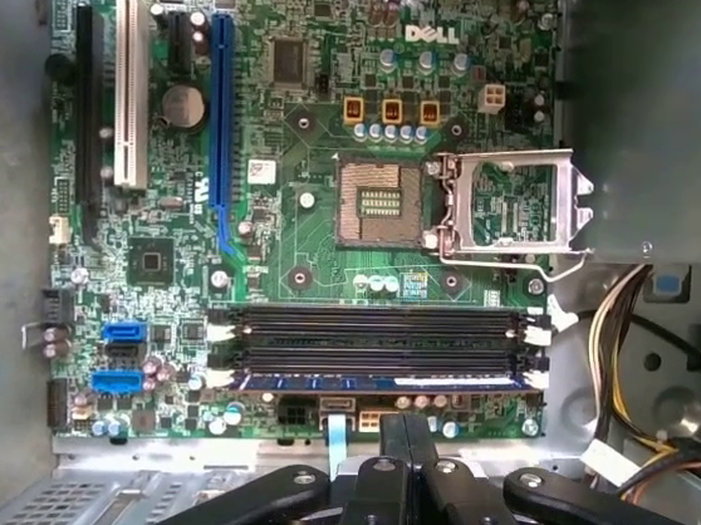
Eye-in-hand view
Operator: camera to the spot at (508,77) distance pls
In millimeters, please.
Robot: 247 millimeters.
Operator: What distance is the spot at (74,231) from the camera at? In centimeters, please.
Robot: 24.5 centimeters.
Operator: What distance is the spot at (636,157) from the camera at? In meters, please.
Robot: 0.192 meters.
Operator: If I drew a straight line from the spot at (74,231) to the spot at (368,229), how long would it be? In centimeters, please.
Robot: 14.3 centimeters.
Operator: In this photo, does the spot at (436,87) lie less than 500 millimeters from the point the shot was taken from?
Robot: Yep.
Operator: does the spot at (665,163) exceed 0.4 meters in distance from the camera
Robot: Nope.
